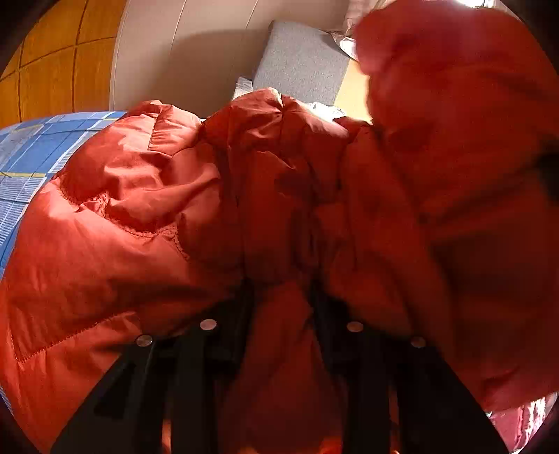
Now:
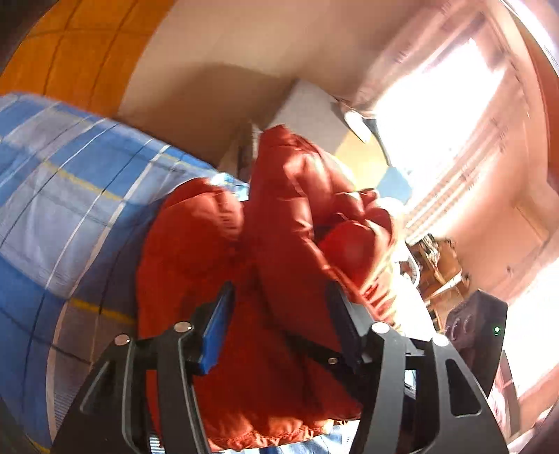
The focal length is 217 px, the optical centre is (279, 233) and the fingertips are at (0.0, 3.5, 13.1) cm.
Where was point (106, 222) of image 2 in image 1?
[28, 199]
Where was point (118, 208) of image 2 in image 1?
[41, 182]
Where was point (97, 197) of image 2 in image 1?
[27, 181]
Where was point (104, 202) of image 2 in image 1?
[31, 182]
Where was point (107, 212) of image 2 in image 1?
[30, 190]
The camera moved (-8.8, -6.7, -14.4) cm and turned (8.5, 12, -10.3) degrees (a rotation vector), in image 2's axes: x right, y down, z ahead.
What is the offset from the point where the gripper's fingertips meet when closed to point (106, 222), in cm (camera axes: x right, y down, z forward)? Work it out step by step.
Match in image 1: (28, 199)
Lens distortion: too large to triangulate
Depth by eye ≈ 19.5 cm
Right of the camera ≈ -20.5 cm
Down from the camera ≈ -1.4 cm
Offset = (right, down, depth) - fingertips = (-20.5, -1.4, 19.5) - (0.0, 3.5, 13.1) = (-20.5, -4.9, 6.4) cm
Would closing now pinch that exact spot? no
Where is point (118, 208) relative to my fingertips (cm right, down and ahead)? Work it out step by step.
Match in image 1: (41, 182)
Lens distortion: too large to triangulate
Depth by eye ≈ 22.1 cm
Right of the camera ≈ -20.7 cm
Down from the camera ≈ -3.3 cm
Offset = (right, down, depth) - fingertips = (-20.7, -3.3, 22.1) - (0.0, 3.5, 13.1) = (-20.7, -6.8, 9.0) cm
Would closing now pinch that exact spot? no
